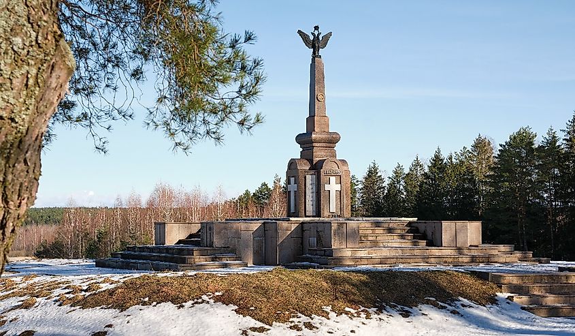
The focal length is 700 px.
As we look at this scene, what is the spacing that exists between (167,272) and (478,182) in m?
33.9

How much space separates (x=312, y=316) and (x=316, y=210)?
1098cm

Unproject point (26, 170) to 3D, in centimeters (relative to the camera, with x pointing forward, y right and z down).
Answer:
(287, -107, 1)

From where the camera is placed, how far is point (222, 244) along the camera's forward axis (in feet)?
57.9

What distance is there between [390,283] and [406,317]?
1.61m

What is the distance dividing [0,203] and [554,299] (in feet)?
42.2

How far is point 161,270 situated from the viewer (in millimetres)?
16578

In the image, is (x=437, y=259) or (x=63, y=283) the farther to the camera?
(x=437, y=259)

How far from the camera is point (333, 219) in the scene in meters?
19.6

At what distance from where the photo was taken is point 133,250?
20.5 metres

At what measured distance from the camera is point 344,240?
1723 centimetres

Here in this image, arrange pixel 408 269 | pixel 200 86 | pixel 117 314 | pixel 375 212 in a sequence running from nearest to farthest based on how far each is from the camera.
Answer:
pixel 200 86, pixel 117 314, pixel 408 269, pixel 375 212

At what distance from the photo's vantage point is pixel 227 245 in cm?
1766

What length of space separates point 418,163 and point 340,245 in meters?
39.6

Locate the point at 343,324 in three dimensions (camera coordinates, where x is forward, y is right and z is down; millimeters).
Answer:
(10531, 850, 2355)

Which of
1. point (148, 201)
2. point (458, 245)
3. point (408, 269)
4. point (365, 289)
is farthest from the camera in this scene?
point (148, 201)

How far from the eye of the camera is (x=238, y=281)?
39.4ft

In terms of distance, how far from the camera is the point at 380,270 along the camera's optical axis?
14.3 m

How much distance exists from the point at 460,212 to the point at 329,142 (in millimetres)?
20962

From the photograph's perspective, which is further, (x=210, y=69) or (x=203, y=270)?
(x=203, y=270)

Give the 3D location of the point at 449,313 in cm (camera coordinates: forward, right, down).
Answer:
(1195, 276, 247)

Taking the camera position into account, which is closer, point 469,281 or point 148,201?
point 469,281

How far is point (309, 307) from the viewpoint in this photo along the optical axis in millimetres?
10992
